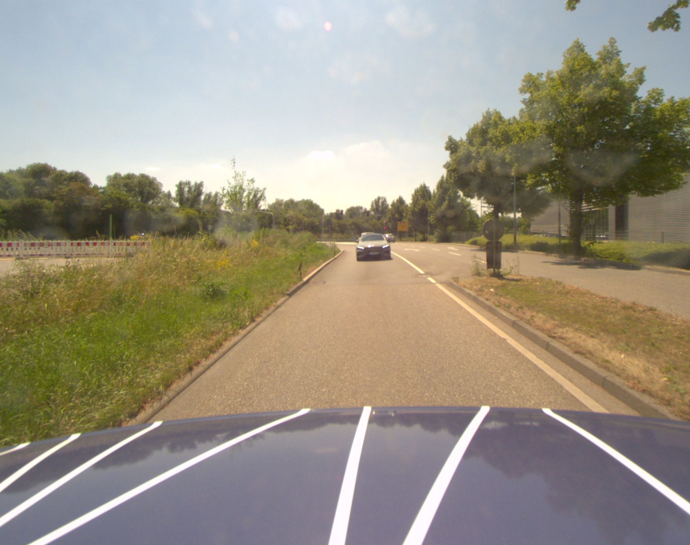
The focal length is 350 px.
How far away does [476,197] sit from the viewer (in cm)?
2814

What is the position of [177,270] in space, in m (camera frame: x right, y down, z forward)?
(-3.91, -0.10, 8.54)

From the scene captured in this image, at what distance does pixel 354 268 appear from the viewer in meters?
15.7

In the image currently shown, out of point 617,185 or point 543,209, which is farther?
point 543,209

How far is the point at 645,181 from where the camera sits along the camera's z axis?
13127 millimetres

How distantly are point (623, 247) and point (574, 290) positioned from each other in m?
12.9

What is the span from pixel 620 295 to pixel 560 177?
451 inches

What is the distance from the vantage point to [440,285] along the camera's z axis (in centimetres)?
1011

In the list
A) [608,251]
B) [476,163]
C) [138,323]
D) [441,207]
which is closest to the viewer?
[138,323]

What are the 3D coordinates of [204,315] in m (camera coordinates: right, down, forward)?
(-2.36, 0.69, 6.22)

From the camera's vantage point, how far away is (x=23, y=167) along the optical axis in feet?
257

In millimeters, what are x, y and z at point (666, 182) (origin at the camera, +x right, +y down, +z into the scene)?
(13452, -3719, 13381)

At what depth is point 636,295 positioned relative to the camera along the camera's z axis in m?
7.72

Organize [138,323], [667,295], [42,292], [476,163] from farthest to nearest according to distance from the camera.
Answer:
[476,163]
[667,295]
[42,292]
[138,323]

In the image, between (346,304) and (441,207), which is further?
(441,207)

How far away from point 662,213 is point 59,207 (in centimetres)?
8169

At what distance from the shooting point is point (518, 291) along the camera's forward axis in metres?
8.11

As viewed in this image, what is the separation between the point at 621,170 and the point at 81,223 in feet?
246

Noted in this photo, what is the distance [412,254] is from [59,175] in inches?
3442

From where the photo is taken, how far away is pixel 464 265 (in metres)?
15.1

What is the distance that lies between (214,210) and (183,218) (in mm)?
10132

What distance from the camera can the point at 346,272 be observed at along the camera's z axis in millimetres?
14003

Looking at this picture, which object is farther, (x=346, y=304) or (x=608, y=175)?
(x=608, y=175)
